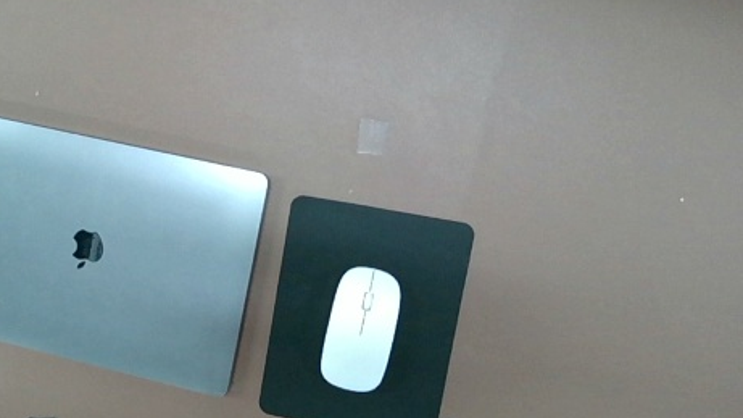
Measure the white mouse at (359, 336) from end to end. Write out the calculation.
Actual span ≈ 11.5 cm
Opposite edges: (347, 390), (375, 269)
Span in pixels = √((375 − 347)² + (390 − 269)²) = 124 px
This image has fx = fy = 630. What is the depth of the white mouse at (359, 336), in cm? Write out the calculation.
Depth = focal length × actual span / span in pixels = 630 × 11.5 / 124 = 58.4 cm
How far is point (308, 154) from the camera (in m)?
0.555
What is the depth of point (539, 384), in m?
0.553
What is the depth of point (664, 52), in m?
0.508
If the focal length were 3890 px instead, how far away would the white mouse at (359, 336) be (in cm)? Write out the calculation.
Depth = focal length × actual span / span in pixels = 3890 × 11.5 / 124 = 360.8 cm
